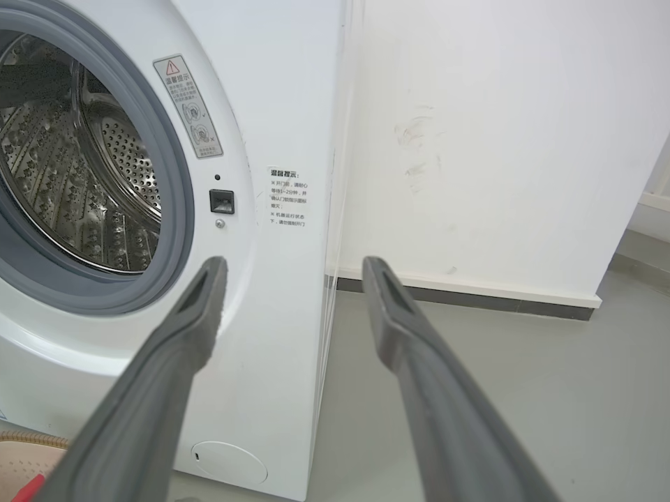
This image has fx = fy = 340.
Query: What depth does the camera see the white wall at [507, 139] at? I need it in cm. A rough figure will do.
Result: 82
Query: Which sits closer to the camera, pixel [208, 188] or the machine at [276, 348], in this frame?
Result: pixel [208, 188]
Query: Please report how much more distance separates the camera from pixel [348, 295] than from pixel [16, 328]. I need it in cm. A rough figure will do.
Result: 62
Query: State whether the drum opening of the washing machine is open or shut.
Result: Open
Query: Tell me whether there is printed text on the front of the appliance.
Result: Yes, there is printed text on its front.
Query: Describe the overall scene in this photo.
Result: A white front-loading washing machine stands on a grey floor next to a white wall or panel. Two grey gripper fingers reach in from the bottom of the view, and part of a light-coloured basket with something red in it shows in the lower left corner.
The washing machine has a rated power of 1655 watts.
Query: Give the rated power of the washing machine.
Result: The washing machine's rated power is 1655 watts.
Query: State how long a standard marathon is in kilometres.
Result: About 42.2 kilometres
